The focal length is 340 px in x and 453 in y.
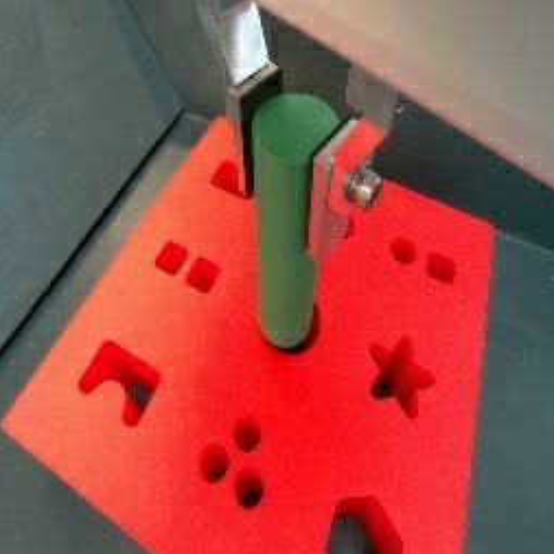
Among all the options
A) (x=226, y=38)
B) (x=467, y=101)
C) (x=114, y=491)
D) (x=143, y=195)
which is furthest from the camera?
(x=143, y=195)

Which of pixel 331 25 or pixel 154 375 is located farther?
pixel 154 375

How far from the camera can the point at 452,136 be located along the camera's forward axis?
0.951 ft

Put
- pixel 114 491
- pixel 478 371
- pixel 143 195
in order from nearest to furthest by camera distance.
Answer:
pixel 114 491
pixel 478 371
pixel 143 195

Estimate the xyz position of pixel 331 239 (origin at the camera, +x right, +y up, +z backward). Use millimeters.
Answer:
(21, 11, -134)

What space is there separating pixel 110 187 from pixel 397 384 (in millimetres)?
274

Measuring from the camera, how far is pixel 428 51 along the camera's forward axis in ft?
0.221

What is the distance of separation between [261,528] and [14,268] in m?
0.237

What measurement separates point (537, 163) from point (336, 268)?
6.41 inches

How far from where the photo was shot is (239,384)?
0.619 ft

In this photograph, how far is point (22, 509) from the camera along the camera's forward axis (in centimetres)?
20.2

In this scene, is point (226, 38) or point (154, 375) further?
point (154, 375)

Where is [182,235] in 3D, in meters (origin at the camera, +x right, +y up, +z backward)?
(-0.065, 0.022, -0.236)

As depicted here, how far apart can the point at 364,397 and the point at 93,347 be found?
15.7 centimetres

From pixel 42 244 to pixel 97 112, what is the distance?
10.7 cm

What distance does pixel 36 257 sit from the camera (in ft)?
0.874

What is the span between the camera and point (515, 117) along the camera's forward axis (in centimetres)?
6.2

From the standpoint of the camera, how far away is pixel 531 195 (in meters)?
0.285

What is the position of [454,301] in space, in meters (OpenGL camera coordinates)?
(0.111, -0.011, -0.215)

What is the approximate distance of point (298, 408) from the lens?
18.3cm

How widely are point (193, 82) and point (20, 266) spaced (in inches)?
8.32

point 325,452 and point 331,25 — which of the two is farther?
point 325,452

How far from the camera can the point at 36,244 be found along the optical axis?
267 millimetres
